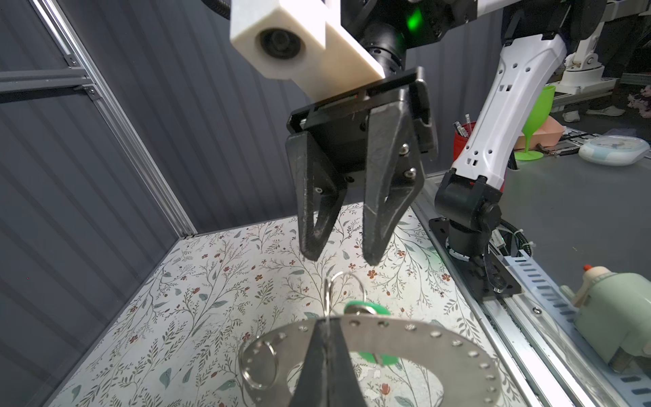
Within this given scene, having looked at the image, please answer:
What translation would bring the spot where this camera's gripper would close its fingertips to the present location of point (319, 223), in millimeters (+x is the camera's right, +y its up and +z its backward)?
(-4, 38, -70)

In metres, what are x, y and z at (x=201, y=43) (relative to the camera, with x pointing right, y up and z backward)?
(-0.293, 0.353, -0.536)

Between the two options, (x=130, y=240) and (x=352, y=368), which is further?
(x=130, y=240)

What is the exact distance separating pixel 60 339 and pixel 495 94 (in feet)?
2.83

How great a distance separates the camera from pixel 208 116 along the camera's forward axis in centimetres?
61.7

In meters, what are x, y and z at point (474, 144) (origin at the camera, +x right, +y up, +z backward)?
(0.226, 0.084, -0.347)

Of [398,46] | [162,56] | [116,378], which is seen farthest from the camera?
[162,56]

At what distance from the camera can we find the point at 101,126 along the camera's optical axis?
1.908ft

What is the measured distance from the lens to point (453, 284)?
1.277 feet

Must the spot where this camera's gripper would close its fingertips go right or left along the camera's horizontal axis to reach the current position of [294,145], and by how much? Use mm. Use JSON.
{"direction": "left", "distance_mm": 21}

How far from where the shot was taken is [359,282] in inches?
17.06

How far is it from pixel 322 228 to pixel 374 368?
0.852 feet

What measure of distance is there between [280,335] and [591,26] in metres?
0.48

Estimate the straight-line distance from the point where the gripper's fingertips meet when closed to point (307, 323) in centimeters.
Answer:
0.8

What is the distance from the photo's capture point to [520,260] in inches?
15.62

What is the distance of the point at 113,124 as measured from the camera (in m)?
0.60

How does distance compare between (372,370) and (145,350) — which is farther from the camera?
(145,350)

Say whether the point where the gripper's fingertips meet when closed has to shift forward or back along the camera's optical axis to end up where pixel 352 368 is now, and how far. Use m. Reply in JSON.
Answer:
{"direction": "back", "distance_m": 0.025}

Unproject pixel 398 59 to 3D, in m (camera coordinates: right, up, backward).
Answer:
(0.060, 0.111, -0.188)

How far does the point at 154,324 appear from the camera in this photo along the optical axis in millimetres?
470

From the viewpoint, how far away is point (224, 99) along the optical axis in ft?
1.95

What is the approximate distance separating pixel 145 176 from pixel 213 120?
27.0 centimetres

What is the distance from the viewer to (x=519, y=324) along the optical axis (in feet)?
1.06

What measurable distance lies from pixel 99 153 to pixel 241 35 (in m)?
0.71

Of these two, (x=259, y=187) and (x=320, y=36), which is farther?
(x=259, y=187)

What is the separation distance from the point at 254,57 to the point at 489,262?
1.466 feet

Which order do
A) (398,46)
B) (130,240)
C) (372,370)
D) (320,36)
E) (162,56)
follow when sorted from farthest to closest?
(130,240) > (162,56) > (372,370) > (398,46) > (320,36)
